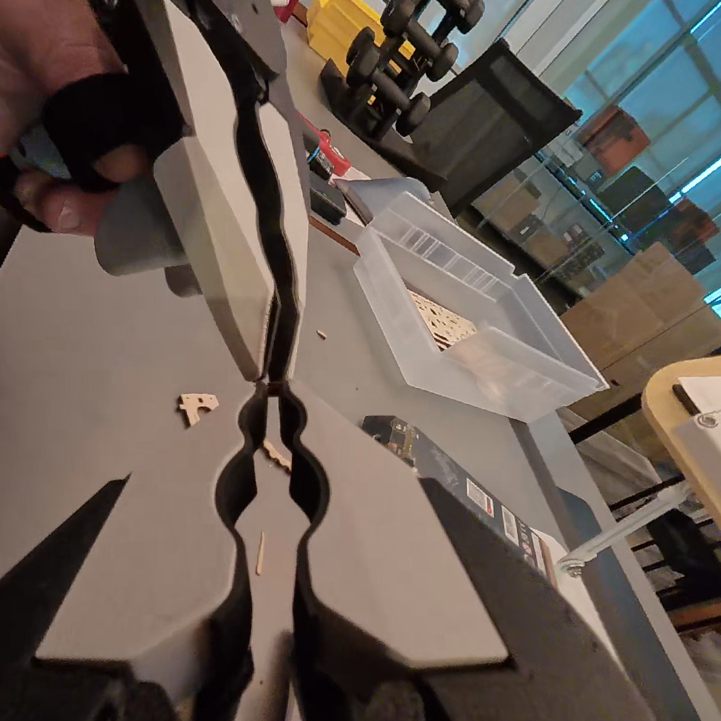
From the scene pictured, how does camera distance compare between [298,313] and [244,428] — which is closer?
[244,428]

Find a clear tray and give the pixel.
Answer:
(480, 317)

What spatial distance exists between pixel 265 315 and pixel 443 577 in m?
0.09

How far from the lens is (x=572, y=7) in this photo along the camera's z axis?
4847 mm

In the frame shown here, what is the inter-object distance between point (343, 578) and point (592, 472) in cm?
337.6

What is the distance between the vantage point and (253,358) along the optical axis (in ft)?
0.46

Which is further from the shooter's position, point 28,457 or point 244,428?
point 28,457

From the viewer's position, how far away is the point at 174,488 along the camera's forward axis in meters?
0.09

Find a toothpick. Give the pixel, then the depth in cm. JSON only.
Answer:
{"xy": [261, 553], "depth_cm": 25.9}

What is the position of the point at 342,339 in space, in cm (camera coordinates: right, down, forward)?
(-2.2, -1.8, 49.8)

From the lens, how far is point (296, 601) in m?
0.24

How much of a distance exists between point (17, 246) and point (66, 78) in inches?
7.07

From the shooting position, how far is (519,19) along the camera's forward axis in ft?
16.16

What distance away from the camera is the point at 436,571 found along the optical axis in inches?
2.97

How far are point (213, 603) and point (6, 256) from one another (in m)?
0.29

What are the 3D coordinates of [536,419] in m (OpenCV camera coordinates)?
(0.231, 0.088, 0.710)

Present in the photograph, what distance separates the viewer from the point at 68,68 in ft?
0.48

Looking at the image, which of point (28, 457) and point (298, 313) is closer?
point (298, 313)

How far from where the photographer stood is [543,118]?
63.38 inches
